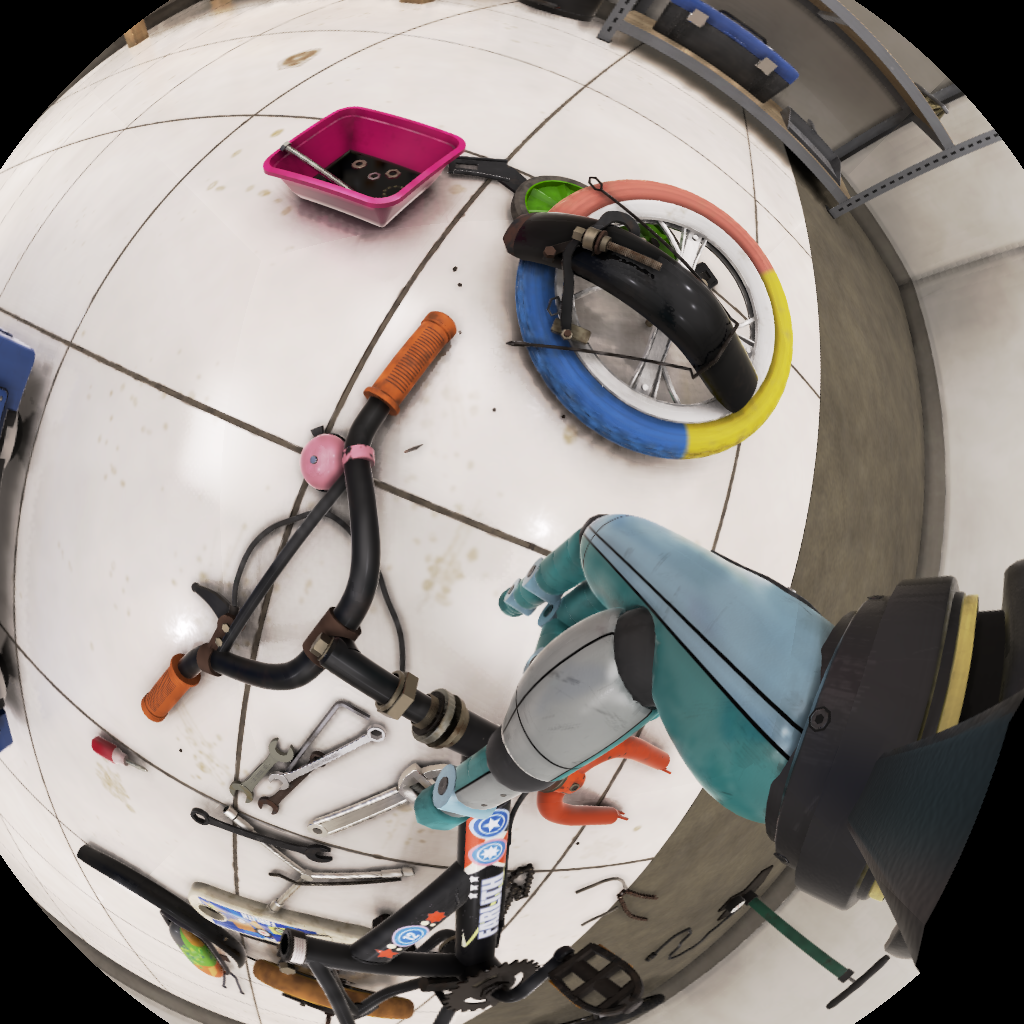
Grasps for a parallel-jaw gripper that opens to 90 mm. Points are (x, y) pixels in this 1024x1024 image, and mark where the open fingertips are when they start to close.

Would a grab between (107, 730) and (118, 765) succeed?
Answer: Yes

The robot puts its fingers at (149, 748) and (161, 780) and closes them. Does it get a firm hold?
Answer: No

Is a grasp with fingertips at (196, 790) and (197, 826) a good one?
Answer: No

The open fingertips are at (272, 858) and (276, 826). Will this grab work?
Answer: Yes

